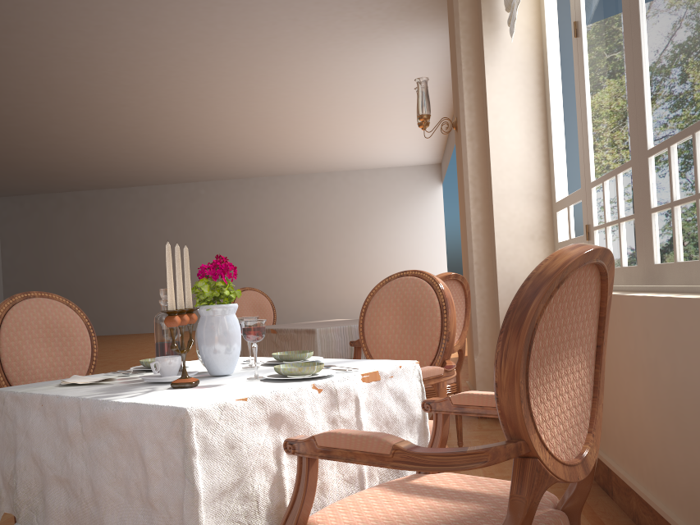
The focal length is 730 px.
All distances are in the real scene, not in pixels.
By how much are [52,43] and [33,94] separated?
2278mm

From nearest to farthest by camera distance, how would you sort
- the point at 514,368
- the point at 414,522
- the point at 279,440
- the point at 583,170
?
1. the point at 514,368
2. the point at 414,522
3. the point at 279,440
4. the point at 583,170

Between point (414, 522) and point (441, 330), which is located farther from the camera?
point (441, 330)

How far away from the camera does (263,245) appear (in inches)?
764

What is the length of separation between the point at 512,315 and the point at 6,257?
21.3 metres

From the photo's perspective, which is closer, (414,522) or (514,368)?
(514,368)

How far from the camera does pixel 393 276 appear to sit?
2.64m

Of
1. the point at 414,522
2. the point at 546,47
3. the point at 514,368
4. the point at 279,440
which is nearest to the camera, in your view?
the point at 514,368

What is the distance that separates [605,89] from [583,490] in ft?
7.47

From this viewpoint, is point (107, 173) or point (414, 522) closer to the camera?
point (414, 522)

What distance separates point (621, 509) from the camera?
269 cm

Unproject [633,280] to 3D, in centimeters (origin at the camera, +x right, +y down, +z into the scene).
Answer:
(112, 7, 291)

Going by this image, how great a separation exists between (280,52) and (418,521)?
29.0 ft

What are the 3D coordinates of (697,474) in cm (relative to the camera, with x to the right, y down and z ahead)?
(92, 57, 195)

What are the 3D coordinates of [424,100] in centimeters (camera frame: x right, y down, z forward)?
(49, -107, 489)

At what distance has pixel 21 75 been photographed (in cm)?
974

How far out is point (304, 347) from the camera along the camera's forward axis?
3.88 metres

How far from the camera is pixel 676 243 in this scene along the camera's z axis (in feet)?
8.02

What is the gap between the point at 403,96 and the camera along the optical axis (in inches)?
478

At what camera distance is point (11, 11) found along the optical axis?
7644mm

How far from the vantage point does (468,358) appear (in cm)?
512

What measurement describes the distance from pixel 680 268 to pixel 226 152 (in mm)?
14224

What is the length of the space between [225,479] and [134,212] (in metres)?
19.3
